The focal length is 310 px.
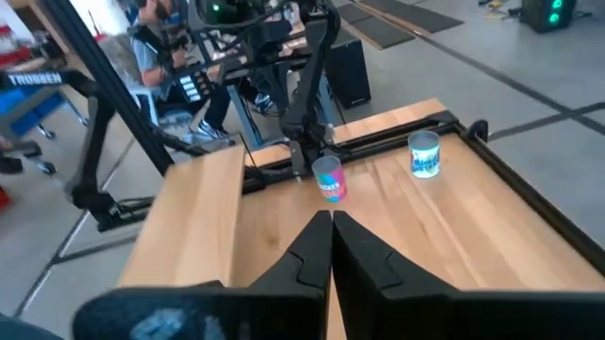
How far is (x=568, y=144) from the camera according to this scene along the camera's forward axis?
1.767 m

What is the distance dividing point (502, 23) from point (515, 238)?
3.830 meters

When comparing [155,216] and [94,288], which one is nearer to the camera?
[155,216]

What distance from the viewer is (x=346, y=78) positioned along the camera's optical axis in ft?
8.715

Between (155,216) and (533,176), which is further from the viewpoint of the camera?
(533,176)

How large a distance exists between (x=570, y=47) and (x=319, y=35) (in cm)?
303.9

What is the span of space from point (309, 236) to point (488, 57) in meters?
3.460

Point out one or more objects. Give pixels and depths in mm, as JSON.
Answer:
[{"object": "pink-and-blue labelled tin", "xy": [328, 177], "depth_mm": 675}]

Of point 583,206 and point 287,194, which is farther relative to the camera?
point 583,206

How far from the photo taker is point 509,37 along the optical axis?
3078 mm

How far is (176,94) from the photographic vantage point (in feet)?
6.818

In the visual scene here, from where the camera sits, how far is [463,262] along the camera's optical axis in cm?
51.1

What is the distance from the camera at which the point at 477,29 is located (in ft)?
11.153

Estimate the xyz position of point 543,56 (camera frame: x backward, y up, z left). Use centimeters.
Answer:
(-261.7, 96.5, -208.1)

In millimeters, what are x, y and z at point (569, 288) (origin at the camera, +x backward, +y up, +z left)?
(-435, -172, -383)

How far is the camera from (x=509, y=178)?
60.6 cm

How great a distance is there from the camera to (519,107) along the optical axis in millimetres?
2167

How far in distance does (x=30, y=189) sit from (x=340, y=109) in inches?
147.83
